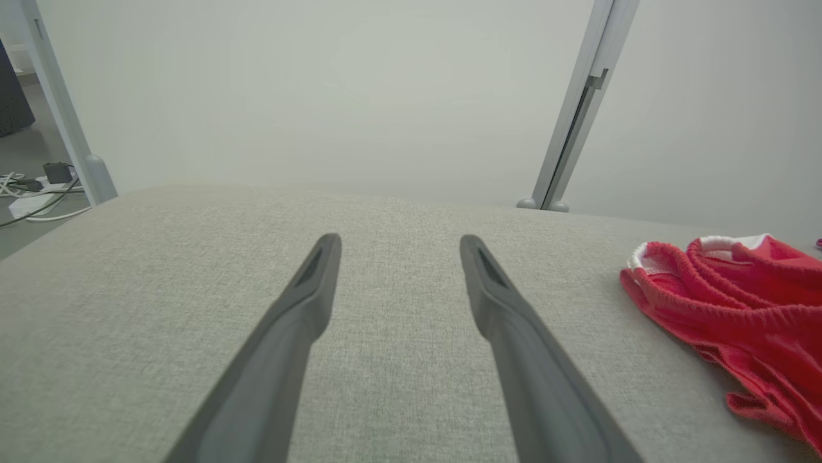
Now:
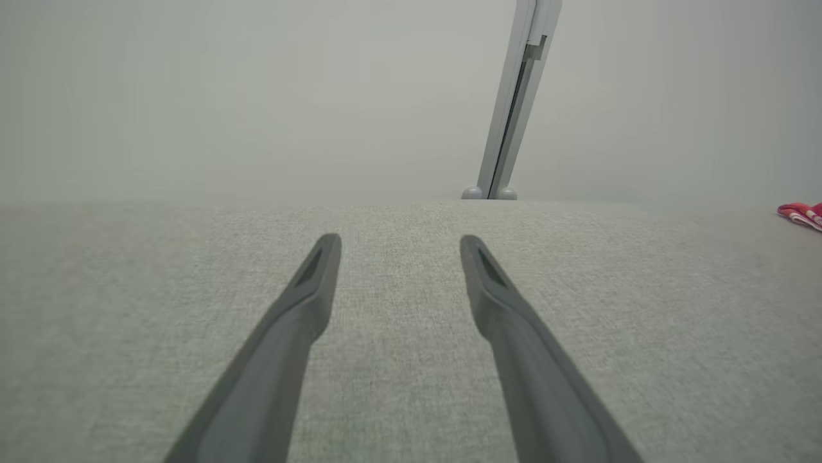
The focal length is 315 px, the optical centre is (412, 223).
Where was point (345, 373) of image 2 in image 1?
[446, 304]
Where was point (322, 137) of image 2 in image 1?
[400, 147]
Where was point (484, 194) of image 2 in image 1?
[537, 205]
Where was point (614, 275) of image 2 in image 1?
hidden
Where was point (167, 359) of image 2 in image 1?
[342, 284]
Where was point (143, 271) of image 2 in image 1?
[310, 235]
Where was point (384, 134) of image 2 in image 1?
[453, 147]
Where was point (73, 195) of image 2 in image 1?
[201, 178]
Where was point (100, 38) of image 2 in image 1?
[241, 60]
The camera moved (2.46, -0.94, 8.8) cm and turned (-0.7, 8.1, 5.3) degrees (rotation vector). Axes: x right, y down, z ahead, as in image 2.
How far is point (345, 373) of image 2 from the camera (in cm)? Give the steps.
In image 1: (446, 304)
Lens distortion: small
Without the rotation = (446, 304) rotated by (0.7, -8.1, -5.3) degrees = (408, 298)
Shift in y = 298 - 373 = -75 px
Pixels from centre = 298 - 223 = 75 px
Depth = (focal length × move down - pixels from centre × move ahead) / shift = (315 × (-0.94) - 75 × 8.8) / (-75) = (-296.1 - 660) / (-75) = -956.1 / (-75) = 12.7 cm
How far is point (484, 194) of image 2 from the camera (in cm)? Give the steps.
In image 1: (537, 205)
Lens distortion: small
Without the rotation = (537, 205) rotated by (0.7, -8.1, -5.3) degrees = (486, 193)
Shift in x = 486 - 484 = 2 px, too small to triangulate
Depth by eye ≈ 60.1 cm
